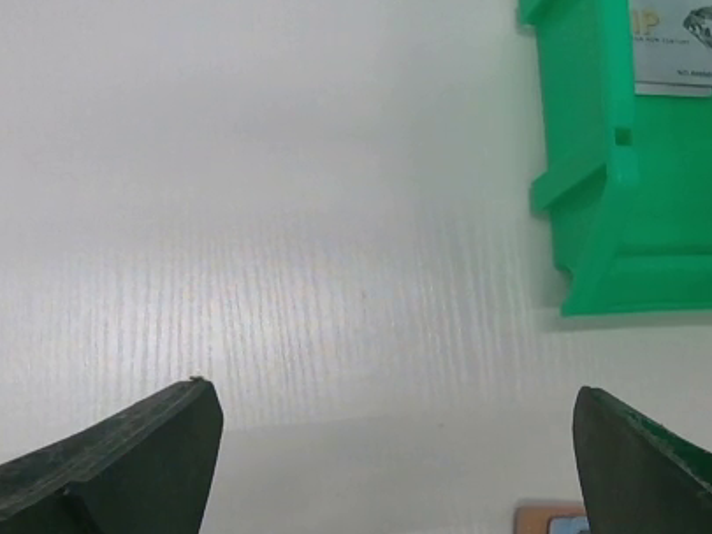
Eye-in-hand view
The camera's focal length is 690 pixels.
**Question:** distance from camera to the spot at pixel (46, 253) in centimeters? Round it.
**Answer:** 28

**Question:** I'd like the distance from the camera to the spot at pixel (477, 53). Use centimeters. Round it.
**Answer:** 32

**Question:** From where this photo was taken, how far away is the spot at pixel (445, 503) in centimeters? Round it.
**Answer:** 27

**Question:** how far apart the spot at pixel (141, 241) and the spot at pixel (167, 253)
Use centimeters. Round it.
**Answer:** 1

**Question:** Give me the range from the camera to the spot at pixel (141, 241). Use centimeters. Round it.
**Answer:** 28

